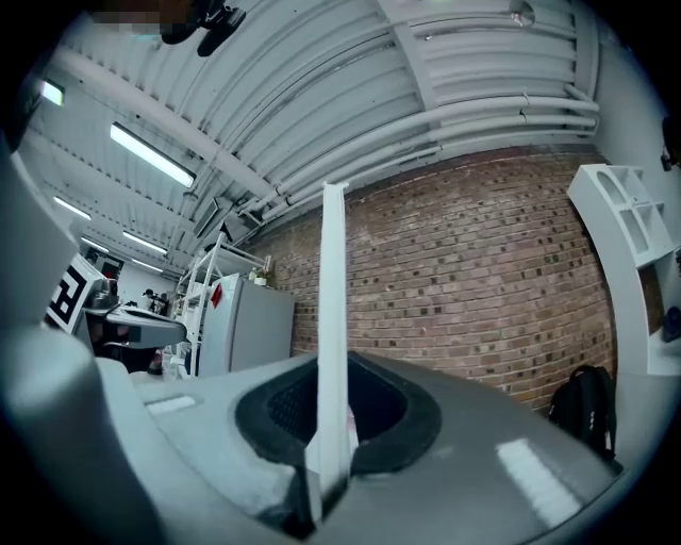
camera depth of the surface at (426, 231) = 1.01 m
the surface at (279, 158) depth = 1.49 m
proximity winner the surface at (355, 372) vs the surface at (352, 251) = the surface at (355, 372)
extra camera distance the surface at (232, 223) compared to the surface at (276, 335) = 0.89 m
the surface at (276, 335) to the surface at (232, 174) straight line = 1.76 m
estimated depth of the surface at (232, 174) = 1.42 m
